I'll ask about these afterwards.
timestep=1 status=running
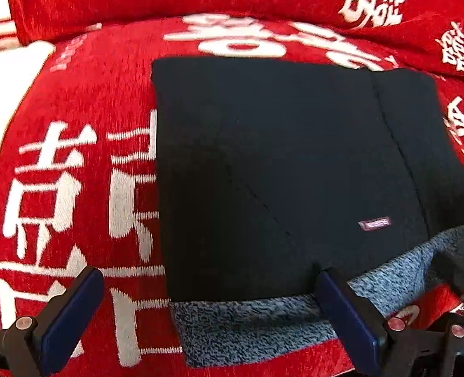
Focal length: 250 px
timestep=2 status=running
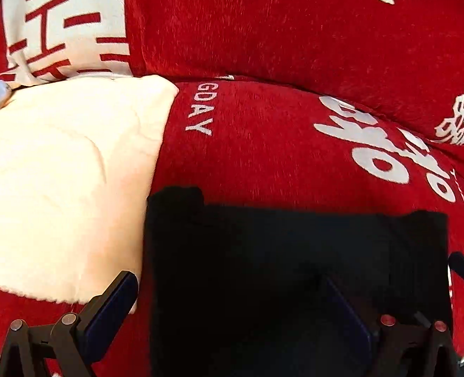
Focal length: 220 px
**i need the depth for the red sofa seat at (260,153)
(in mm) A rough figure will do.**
245

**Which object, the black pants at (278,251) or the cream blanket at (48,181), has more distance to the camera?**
cream blanket

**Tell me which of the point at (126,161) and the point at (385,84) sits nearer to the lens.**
point at (126,161)

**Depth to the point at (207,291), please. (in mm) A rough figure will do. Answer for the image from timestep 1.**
114

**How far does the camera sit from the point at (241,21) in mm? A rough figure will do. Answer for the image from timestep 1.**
383

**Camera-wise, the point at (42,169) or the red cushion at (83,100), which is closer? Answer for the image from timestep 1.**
point at (42,169)

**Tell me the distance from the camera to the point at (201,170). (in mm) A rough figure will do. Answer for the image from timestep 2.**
225

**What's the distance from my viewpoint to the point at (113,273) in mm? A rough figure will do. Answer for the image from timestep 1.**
153

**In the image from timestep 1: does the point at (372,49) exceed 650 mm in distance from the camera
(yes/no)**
no

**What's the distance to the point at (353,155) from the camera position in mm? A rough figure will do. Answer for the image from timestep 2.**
267

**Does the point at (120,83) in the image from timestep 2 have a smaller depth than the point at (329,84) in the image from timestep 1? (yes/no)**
no

